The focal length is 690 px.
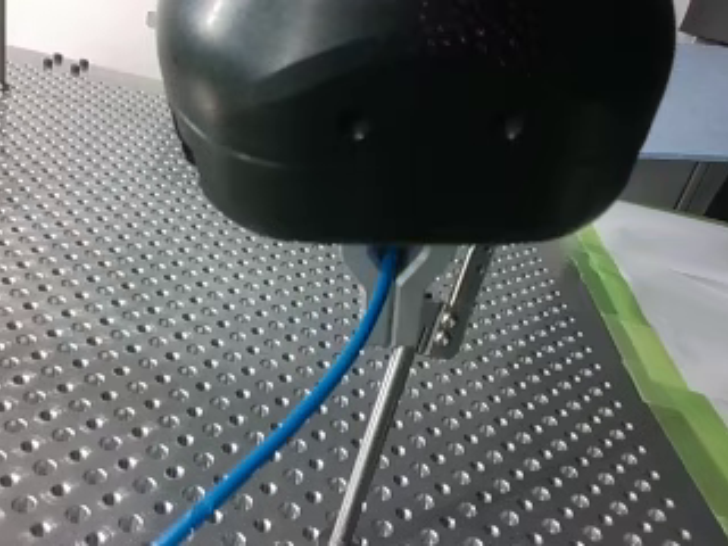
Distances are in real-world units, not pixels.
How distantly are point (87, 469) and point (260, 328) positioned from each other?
0.469 ft

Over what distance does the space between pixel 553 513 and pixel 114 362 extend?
0.734ft

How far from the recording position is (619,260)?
0.657 metres

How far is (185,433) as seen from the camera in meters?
0.309

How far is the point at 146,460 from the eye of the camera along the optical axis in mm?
289

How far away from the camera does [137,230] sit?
470 millimetres

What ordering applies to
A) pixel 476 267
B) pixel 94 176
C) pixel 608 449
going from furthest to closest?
pixel 94 176, pixel 608 449, pixel 476 267

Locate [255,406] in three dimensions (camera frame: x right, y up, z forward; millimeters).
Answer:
(-53, -66, 338)

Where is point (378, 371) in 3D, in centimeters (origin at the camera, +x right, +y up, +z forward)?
(0.8, -5.6, 39.0)

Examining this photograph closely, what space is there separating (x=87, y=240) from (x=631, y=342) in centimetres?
38.2

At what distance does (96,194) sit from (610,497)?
395mm

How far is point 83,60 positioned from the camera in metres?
0.796

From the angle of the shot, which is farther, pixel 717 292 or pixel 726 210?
pixel 726 210

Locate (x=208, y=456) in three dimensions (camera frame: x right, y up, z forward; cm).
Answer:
(-6.9, -8.1, 30.1)

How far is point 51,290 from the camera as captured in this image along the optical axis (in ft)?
1.256

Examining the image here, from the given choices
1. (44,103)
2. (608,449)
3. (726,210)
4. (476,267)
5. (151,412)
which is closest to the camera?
(476,267)

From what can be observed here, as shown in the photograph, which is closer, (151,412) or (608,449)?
(151,412)

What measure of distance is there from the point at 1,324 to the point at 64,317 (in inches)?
1.26

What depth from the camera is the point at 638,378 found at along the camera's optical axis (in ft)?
1.501

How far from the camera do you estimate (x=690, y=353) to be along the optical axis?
51.9 cm

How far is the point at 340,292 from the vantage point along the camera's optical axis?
46.8cm

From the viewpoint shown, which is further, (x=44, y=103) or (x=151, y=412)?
(x=44, y=103)

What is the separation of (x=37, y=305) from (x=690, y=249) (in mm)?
657
